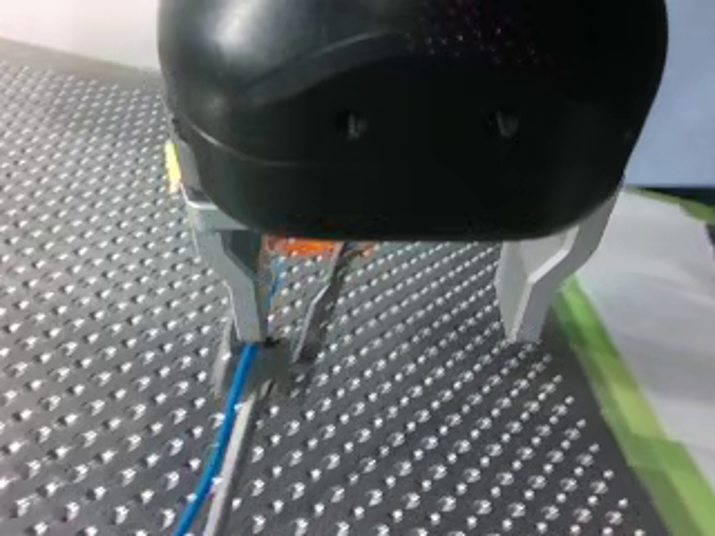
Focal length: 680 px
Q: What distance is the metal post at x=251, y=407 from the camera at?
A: 23.1 centimeters
